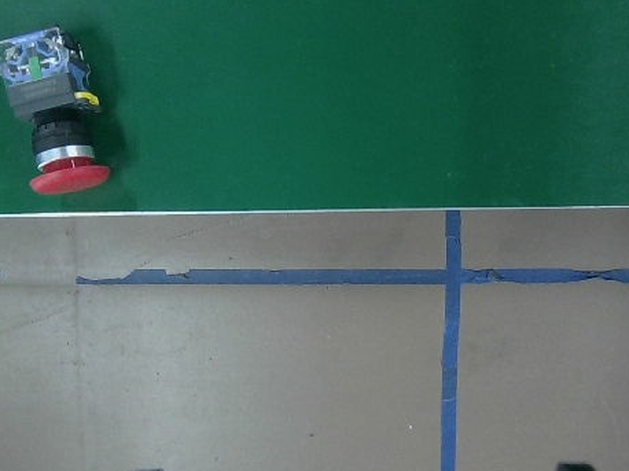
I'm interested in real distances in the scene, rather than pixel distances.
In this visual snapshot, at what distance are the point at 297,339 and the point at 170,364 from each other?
0.09m

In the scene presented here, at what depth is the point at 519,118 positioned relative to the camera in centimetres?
34.2

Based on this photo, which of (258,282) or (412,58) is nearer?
(412,58)

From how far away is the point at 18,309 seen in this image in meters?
0.43

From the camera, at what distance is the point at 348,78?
0.34m

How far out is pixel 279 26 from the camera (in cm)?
34.1

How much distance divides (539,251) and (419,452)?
15.8cm

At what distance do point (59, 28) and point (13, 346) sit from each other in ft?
0.72

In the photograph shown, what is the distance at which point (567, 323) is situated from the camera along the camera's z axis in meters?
0.43

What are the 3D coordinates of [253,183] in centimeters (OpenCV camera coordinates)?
(-3.3, -2.8, 34.6)

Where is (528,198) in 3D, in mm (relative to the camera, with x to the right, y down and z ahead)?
(115, -20, 345)

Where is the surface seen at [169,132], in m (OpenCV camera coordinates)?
(-0.078, -0.056, 0.345)

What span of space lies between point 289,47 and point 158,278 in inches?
7.01

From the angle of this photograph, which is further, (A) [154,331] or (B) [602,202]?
(A) [154,331]

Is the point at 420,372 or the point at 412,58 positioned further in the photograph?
the point at 420,372

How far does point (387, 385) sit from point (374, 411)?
0.02 meters

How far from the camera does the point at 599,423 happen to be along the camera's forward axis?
1.420ft

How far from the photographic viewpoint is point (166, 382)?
432mm

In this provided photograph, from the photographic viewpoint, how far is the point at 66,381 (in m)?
0.43

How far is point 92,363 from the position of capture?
0.43 m

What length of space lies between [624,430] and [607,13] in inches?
10.75
